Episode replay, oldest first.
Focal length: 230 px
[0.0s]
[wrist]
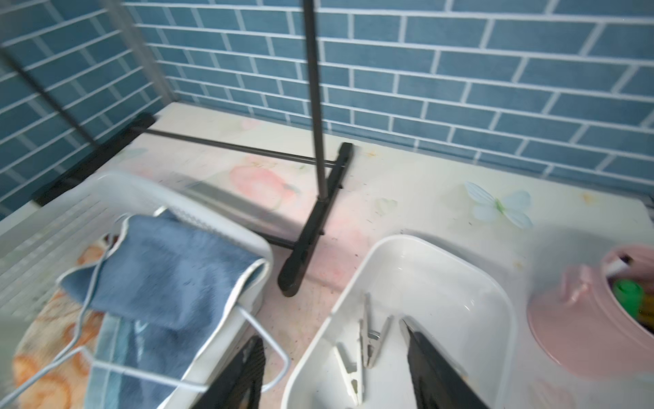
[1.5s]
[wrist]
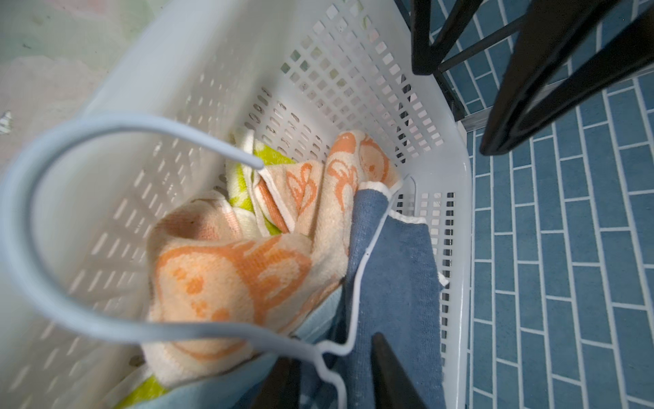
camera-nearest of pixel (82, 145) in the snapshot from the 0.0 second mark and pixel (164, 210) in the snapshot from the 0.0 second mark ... pixel (164, 210) in the snapshot from the 0.0 second mark
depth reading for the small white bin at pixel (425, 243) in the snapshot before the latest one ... 11.7 inches
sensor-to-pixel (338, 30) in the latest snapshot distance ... 6.9 inches
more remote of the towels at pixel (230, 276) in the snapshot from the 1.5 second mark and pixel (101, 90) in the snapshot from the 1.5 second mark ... the towels at pixel (230, 276) in the snapshot from the 1.5 second mark
